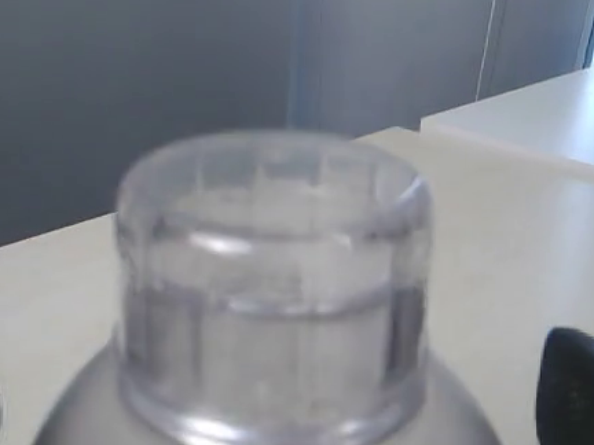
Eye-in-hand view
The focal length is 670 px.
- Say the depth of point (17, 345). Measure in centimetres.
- Roughly 40.7 centimetres.
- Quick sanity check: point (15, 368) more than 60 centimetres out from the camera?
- No.
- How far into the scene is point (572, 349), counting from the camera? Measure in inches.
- Roughly 4.4 inches.
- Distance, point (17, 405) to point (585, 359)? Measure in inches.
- Roughly 12.8 inches.
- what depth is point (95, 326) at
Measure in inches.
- Roughly 16.9 inches.
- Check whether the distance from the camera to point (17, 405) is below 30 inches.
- Yes.
